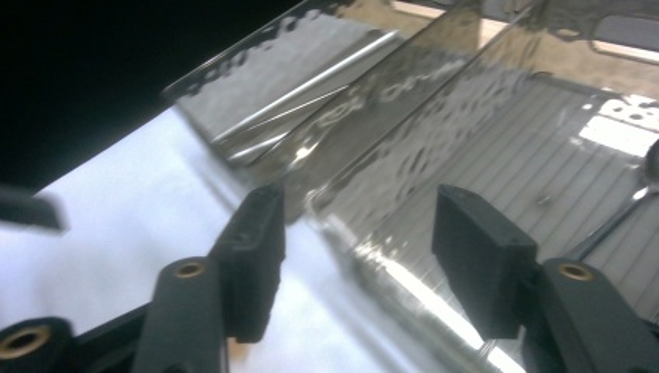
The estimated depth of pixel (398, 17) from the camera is 39.0 cm.
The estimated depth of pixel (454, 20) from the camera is 27.5 cm.
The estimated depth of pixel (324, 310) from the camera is 22.3 cm.
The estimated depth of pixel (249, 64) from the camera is 34.2 cm.
